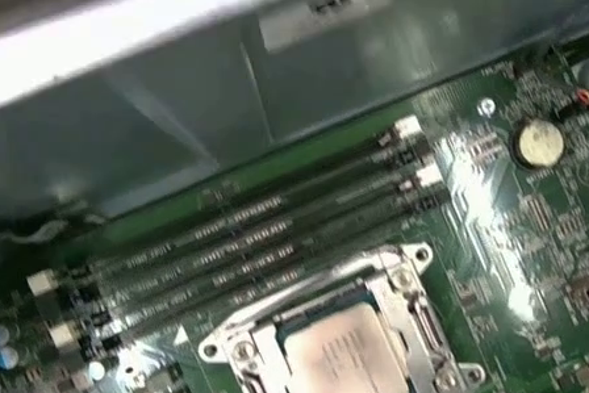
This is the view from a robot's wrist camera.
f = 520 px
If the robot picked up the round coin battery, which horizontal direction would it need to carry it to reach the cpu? left
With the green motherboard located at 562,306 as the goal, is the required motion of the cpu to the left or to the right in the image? right
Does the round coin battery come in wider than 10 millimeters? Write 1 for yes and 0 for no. 1
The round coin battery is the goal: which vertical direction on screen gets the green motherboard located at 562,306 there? up
